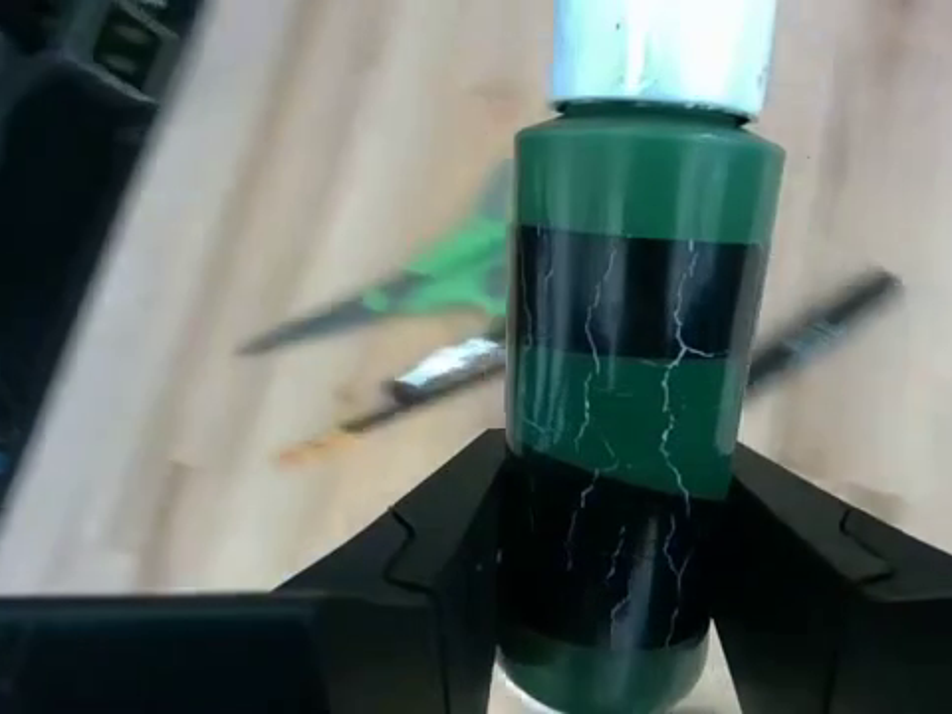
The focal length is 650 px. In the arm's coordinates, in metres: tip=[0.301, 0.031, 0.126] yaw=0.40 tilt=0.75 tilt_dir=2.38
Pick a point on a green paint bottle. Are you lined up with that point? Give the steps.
Green paint bottle: pixel (647, 377)
Going straight down, the gripper lands at: (614, 462)
Gap right in the picture: about 0.013 m
Gap up in the picture: about 0.004 m
Picture right, in the arm's axes = (cos(yaw), sin(yaw)) = (cos(0.40), sin(0.40)) = (0.921, 0.389)
Picture up, in the arm's axes = (-sin(yaw), cos(yaw)) = (-0.389, 0.921)
Move = gap right * picture right + gap up * picture up = 0.013 * (0.921, 0.389) + 0.004 * (-0.389, 0.921) = (0.010, 0.009) m
Goal = tip + move = (0.301, 0.031) + (0.010, 0.009) = (0.311, 0.040) m
Distance to move = sqrt(0.010^2 + 0.009^2) = 0.013 m
Lined up (within 0.02 m)? 0.013 < 0.02, so yes
